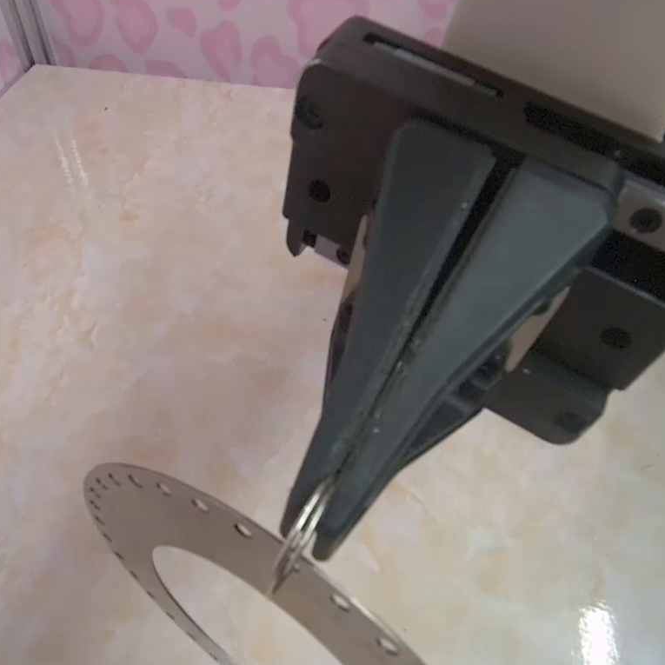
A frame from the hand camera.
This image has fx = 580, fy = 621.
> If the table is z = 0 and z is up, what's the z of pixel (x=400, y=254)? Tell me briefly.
It's 9.6 inches up.
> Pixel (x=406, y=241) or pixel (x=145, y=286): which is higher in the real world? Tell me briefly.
It's pixel (x=406, y=241).
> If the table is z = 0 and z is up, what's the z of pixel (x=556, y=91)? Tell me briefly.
It's 10.0 inches up.
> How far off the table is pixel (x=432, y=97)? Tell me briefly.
It's 10.1 inches up.
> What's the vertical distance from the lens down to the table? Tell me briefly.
It's 12.6 inches up.
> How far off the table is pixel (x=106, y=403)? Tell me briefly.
Its height is 0.0 inches.
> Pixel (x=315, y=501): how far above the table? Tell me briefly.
It's 9.0 inches up.
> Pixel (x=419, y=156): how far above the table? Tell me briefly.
Its height is 9.9 inches.
